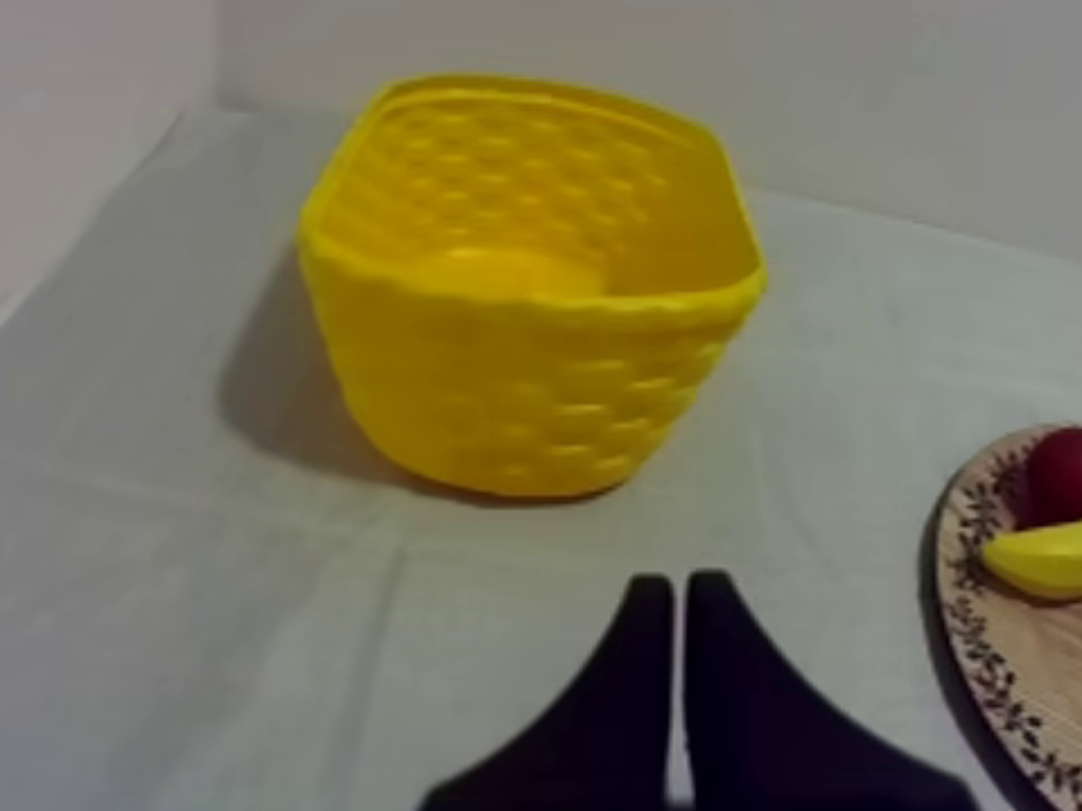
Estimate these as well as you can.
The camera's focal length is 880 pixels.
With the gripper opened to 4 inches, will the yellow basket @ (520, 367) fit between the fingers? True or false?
False
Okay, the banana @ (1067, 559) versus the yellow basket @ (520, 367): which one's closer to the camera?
The yellow basket
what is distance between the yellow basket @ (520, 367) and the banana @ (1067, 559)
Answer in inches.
~10.3 inches
